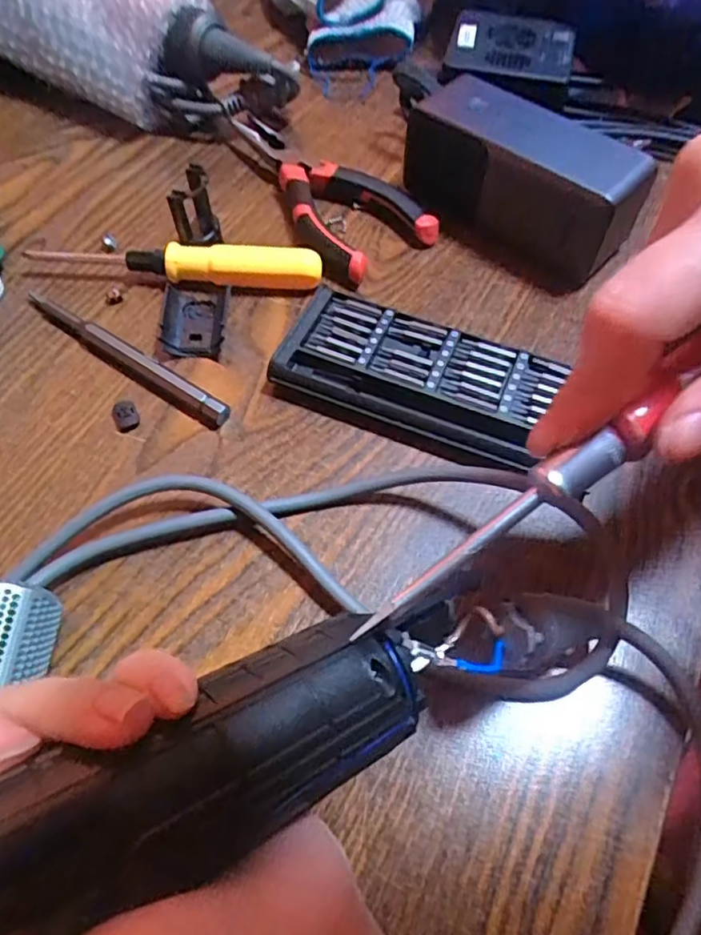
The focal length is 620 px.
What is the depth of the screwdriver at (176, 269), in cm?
33.4
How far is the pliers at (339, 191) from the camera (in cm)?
37.7
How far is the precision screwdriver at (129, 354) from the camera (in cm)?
30.9
